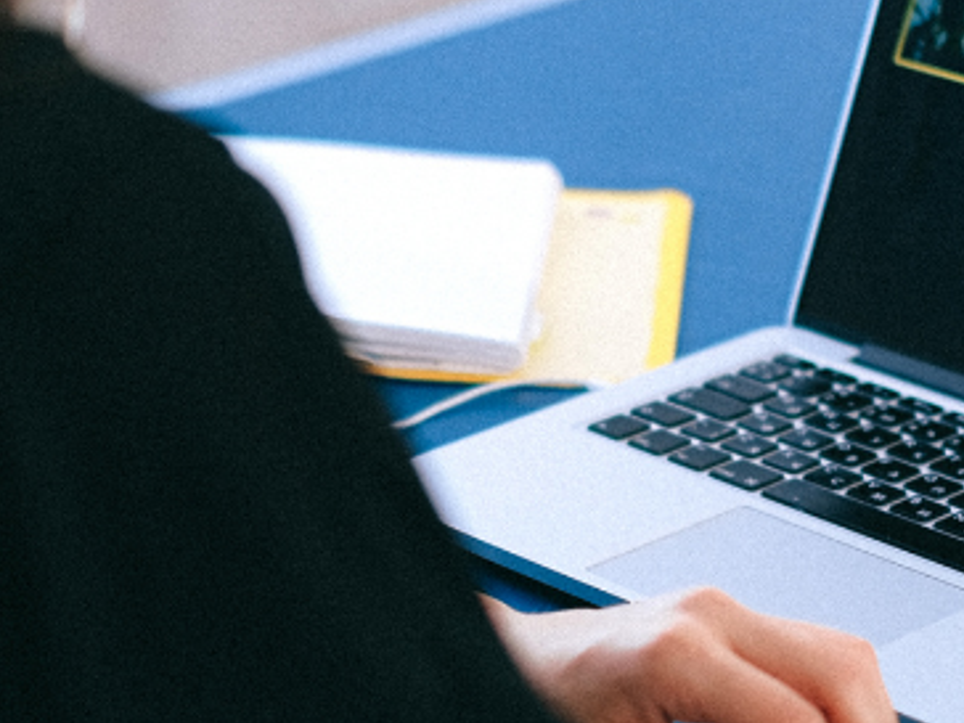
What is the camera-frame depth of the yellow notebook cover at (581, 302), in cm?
123.7
